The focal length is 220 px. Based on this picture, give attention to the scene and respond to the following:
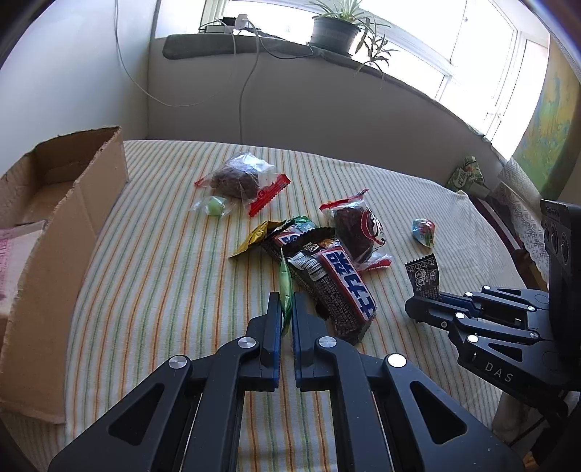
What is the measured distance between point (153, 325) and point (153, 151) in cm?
24.3

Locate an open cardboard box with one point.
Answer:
[54,225]

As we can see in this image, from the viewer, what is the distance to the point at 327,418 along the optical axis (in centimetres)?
10.5

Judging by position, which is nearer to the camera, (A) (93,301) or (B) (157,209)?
(A) (93,301)

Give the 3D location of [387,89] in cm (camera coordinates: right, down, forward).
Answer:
(30.9, -46.4, 51.5)

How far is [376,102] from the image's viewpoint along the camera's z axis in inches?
21.52

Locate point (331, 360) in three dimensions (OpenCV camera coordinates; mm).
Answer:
(16, 41, 71)

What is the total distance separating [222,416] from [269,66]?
0.648m

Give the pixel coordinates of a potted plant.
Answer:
[337, 29]

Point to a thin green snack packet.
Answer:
(286, 287)

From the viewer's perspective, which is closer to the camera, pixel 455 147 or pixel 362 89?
pixel 362 89

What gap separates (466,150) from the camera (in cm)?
68.4

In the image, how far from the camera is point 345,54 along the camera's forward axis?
0.454 metres

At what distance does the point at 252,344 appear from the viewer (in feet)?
0.254

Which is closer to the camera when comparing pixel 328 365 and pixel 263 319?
pixel 328 365

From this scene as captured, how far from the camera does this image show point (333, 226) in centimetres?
18.0

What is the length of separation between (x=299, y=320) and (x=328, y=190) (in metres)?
0.204

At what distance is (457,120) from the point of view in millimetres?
583

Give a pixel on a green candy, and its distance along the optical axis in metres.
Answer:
(214, 207), 0.196 metres

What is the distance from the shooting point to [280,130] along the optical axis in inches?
23.44

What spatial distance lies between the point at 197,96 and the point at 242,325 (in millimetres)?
615
